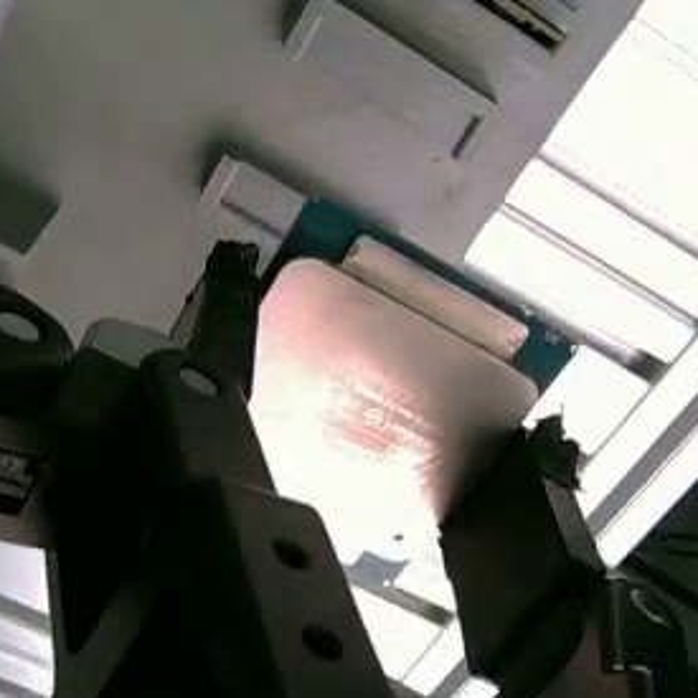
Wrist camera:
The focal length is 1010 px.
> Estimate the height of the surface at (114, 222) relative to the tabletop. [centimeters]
0.0 centimetres
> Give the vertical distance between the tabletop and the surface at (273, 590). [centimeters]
22.4 centimetres
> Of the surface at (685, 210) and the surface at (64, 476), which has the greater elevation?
the surface at (64, 476)
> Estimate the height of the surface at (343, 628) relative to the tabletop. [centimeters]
22.5 centimetres
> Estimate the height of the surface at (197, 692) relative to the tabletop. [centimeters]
23.0 centimetres
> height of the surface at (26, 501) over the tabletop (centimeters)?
19.9 centimetres
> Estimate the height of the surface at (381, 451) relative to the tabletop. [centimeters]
16.0 centimetres
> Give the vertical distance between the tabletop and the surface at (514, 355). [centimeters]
15.9 centimetres
